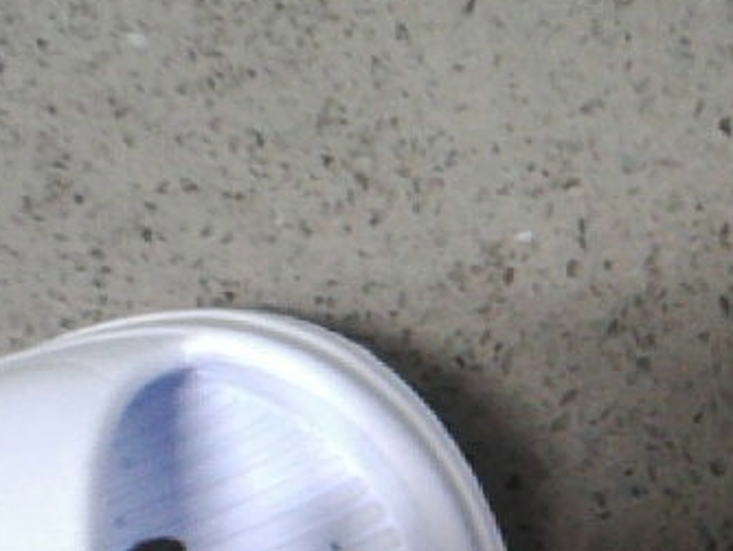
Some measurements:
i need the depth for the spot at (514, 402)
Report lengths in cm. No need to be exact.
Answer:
17 cm
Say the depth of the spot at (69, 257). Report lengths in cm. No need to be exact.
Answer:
21 cm
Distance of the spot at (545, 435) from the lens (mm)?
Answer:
162 mm
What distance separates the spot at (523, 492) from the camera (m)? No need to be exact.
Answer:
0.16 m
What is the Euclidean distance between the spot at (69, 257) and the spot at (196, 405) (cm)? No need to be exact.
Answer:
6 cm
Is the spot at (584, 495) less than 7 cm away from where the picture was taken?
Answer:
no
